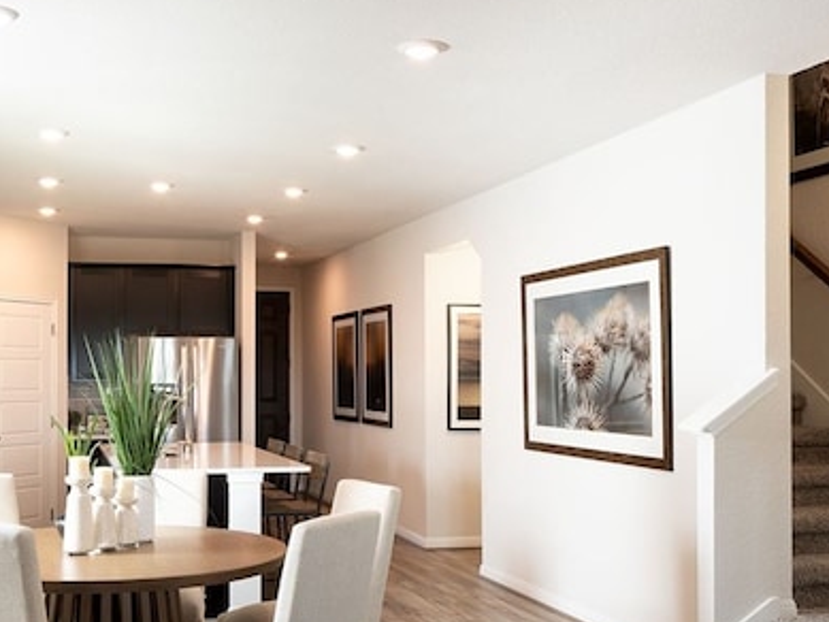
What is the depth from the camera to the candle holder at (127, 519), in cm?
367.4
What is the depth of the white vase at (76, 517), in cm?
354.1
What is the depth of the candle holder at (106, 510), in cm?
360.0
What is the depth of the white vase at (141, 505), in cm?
376.4
